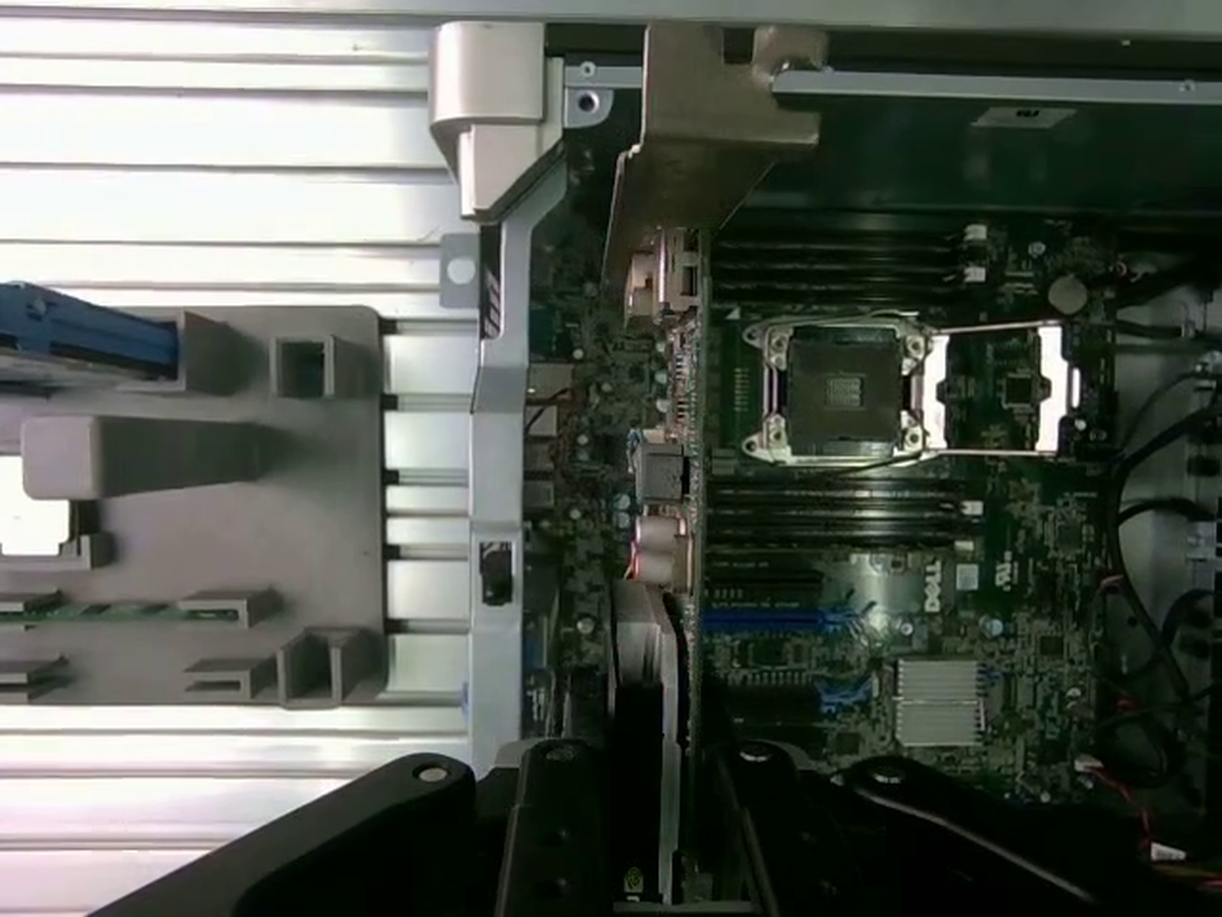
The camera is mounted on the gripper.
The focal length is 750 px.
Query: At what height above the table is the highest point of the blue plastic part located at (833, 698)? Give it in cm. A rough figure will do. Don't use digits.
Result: three centimetres
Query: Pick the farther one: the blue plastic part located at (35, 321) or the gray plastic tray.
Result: the gray plastic tray
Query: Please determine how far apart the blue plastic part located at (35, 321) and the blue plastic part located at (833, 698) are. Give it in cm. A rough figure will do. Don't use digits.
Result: thirty-eight centimetres
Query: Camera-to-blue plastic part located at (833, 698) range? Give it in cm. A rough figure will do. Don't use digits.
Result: thirty-eight centimetres
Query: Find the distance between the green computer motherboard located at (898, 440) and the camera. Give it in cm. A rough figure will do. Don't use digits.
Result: thirty-eight centimetres
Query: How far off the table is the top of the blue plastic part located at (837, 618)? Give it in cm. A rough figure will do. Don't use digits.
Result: two centimetres
